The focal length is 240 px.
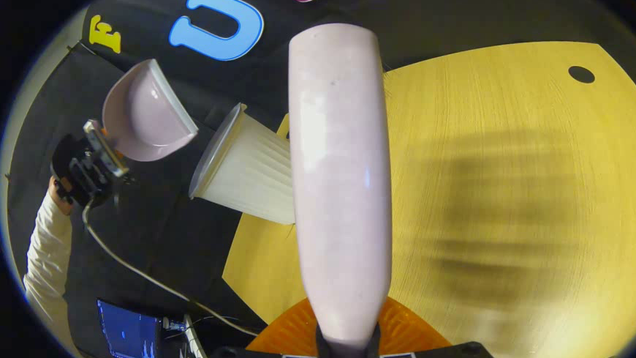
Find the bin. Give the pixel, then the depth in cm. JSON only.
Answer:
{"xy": [247, 165], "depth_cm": 40.9}

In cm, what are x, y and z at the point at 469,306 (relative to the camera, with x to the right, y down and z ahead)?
(16.8, 16.1, 18.6)

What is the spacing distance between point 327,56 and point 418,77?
1.511 ft

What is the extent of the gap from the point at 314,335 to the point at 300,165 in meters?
0.08

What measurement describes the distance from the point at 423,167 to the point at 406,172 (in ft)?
0.10

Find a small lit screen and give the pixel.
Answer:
(127,333)

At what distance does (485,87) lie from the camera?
0.29m

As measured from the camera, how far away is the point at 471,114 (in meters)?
0.30

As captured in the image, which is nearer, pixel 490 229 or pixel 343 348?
pixel 343 348

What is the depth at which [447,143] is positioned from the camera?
12.50 inches

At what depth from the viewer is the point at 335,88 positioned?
8.2 cm

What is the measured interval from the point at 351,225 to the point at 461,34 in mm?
517

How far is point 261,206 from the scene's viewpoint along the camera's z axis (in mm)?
468

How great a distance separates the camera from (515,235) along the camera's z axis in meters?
0.18

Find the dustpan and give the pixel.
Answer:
[145,113]

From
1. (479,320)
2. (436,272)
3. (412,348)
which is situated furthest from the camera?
(436,272)

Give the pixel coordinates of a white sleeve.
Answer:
[44,250]

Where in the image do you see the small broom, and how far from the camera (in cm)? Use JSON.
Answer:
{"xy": [339, 176], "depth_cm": 8.2}

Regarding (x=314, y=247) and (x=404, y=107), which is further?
(x=404, y=107)

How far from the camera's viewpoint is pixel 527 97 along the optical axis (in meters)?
0.22

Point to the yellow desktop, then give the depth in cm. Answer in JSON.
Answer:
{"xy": [530, 221], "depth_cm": 17.5}

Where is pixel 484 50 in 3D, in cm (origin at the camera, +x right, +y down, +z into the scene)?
(32.2, -30.8, 31.7)

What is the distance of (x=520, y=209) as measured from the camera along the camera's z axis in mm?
190
